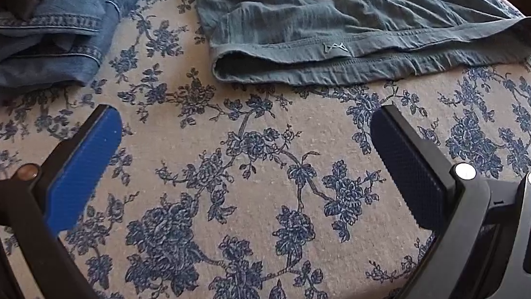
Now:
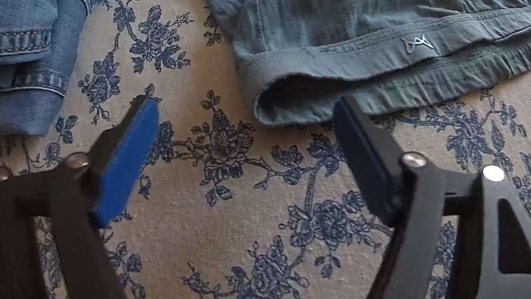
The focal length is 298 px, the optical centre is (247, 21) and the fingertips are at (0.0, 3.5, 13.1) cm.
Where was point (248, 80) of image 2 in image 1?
[212, 57]
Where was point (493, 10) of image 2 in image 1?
[415, 29]
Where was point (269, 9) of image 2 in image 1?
[235, 22]
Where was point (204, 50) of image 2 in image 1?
[193, 46]
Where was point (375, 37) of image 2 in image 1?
[303, 42]
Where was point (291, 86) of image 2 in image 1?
[236, 60]
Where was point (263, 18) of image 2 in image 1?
[230, 27]
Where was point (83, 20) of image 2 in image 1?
[116, 24]
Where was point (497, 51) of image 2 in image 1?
[408, 56]
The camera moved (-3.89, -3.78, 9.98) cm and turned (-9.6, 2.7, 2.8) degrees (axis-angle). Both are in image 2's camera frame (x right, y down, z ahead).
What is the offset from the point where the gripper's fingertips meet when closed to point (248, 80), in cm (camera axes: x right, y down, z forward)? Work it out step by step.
In image 1: (212, 57)
Lens distortion: small
Without the rotation = (212, 57) rotated by (9.6, -2.7, -2.8) degrees = (199, 9)
Shift in y = 9 − 80 = -71 px
Pixels from centre = 9 − 21 = -12 px
Depth = (focal length × move down − pixels from centre × move ahead) / shift = (298 × (-3.78) − (-12) × 9.98) / (-71) = (-1126.44 − (-119.76)) / (-71) = -1006.68 / (-71) = 14.2 cm
Right of the camera = (x − centre x) × depth / focal length = (248 − 247) × 14.2 / 298 = 0.0 cm
Down from the camera = (y − centre y) × depth / focal length = (80 − 21) × 14.2 / 298 = 2.8 cm
Offset = (right, down, depth) − fingertips = (0.0, 2.8, 14.2) − (0.0, 3.5, 13.1) = (0.0, -0.7, 1.1) cm
Between the fingers? maybe
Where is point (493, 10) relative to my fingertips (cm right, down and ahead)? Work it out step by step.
In image 1: (415, 29)
Lens distortion: too large to triangulate
Estimated depth ≈ 18.0 cm
Right of the camera ≈ 20.0 cm
Down from the camera ≈ -0.9 cm
Offset = (right, down, depth) − fingertips = (20.0, -0.9, 18.0) − (0.0, 3.5, 13.1) = (20.0, -4.4, 4.9) cm
Between the fingers? no
